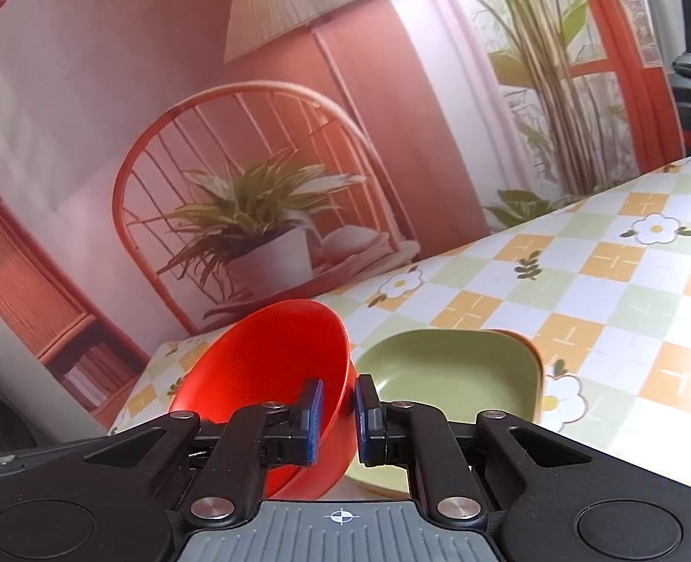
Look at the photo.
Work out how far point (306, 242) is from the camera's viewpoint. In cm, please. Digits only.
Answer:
65.8
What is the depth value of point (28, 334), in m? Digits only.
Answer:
0.663
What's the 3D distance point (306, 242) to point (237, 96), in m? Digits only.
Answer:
0.251
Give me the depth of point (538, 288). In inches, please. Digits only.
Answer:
15.3
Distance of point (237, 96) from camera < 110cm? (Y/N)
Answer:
Y
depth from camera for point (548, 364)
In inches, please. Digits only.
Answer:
12.4
